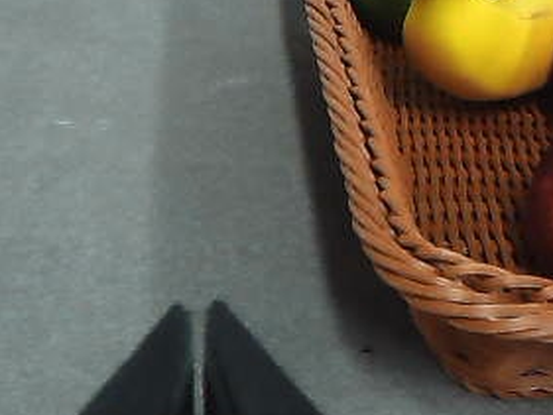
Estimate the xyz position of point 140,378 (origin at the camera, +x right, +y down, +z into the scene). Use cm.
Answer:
(-1.5, 1.9, 10.0)

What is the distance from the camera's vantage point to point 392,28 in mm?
411

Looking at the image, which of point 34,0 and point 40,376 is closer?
point 40,376

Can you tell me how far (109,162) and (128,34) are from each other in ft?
0.351

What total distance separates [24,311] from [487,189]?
0.563ft

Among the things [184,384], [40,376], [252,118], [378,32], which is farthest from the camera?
[378,32]

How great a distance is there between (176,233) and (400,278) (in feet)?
0.375

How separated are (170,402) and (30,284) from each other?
208 millimetres

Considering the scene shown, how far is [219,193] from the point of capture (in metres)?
0.337

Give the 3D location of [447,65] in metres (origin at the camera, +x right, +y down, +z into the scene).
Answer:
(0.064, -0.053, 0.339)

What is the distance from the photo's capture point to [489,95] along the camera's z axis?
359mm

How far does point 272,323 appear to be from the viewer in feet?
0.945

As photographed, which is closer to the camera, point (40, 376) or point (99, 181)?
point (40, 376)

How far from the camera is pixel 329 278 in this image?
12.07 inches

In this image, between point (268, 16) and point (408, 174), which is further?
point (268, 16)

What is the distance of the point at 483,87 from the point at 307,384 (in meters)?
0.146

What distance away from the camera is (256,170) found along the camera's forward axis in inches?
13.80

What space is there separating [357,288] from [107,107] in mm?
141

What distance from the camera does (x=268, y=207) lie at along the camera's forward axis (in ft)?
1.094

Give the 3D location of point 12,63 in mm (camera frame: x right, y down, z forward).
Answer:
(-121, -66, 398)

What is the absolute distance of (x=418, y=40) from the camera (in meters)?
0.335

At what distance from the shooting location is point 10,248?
303mm

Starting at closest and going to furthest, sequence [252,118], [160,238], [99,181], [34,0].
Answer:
[160,238] < [99,181] < [252,118] < [34,0]
